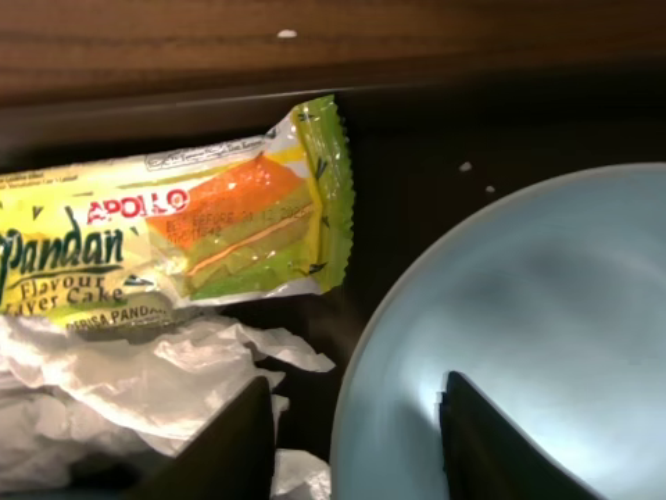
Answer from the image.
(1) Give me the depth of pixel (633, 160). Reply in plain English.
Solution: Along the camera's viewing axis, pixel (633, 160) is 12.5cm out.
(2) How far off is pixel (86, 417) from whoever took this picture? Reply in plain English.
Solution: Pixel (86, 417) sits 12.1cm from the camera.
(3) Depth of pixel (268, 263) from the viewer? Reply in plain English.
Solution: The camera is separated from pixel (268, 263) by 13.3cm.
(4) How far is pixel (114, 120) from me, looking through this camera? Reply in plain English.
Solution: In this image, the depth of pixel (114, 120) is roughly 14.9cm.
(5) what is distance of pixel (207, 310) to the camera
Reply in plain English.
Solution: Seen from the camera, pixel (207, 310) lies at a depth of 13.4cm.
